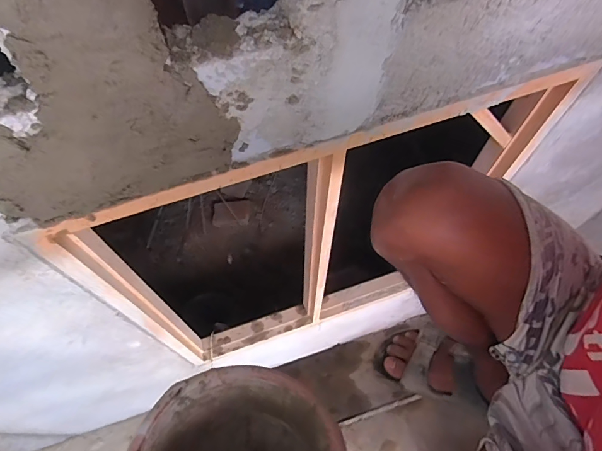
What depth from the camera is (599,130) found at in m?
1.118

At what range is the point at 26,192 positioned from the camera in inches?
21.24

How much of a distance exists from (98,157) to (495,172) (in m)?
0.999

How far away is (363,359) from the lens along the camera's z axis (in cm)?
65.9

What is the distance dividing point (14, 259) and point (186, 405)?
1.409 ft

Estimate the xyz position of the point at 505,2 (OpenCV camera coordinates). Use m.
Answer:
(0.308, -0.338, 0.594)

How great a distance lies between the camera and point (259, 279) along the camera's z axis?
8.937 ft

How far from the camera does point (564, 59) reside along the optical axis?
78.0 centimetres

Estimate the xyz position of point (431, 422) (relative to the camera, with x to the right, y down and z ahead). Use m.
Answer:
(0.205, 0.312, 0.618)

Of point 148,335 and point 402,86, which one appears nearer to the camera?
point 402,86

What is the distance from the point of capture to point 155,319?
45.06 inches

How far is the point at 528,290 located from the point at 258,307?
239.3 cm

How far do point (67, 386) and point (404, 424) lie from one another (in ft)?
4.420

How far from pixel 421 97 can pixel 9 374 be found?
134.1 centimetres

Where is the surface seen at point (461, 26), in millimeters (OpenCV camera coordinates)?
(245, -306, 601)

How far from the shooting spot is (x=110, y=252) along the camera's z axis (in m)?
0.892

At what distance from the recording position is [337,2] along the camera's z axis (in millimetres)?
472

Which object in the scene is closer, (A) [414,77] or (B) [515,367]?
(B) [515,367]

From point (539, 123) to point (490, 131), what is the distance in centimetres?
10.7

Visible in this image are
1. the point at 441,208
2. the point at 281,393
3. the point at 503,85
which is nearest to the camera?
the point at 441,208

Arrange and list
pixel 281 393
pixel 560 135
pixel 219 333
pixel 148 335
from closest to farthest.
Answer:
pixel 281 393
pixel 560 135
pixel 148 335
pixel 219 333

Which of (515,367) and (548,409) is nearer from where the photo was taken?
(548,409)

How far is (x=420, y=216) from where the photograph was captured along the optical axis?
0.335 meters
